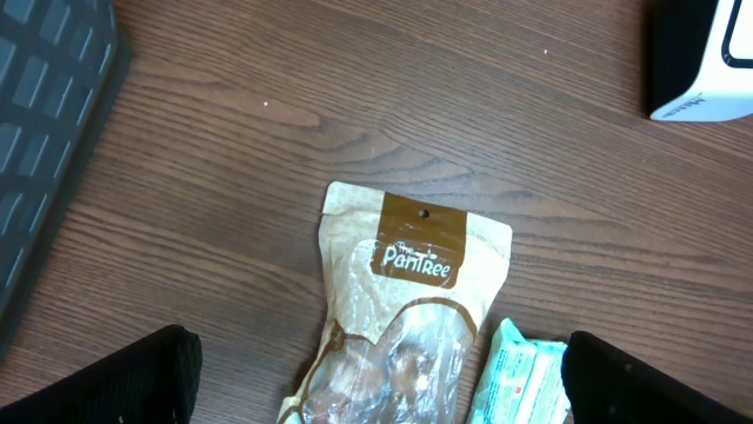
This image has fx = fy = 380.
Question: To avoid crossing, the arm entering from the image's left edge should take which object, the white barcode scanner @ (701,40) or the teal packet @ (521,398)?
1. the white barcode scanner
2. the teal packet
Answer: 2

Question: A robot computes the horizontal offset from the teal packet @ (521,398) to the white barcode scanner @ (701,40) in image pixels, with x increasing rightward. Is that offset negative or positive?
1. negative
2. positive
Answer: 2

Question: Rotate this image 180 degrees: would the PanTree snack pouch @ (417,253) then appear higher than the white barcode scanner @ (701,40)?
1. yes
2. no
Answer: 1

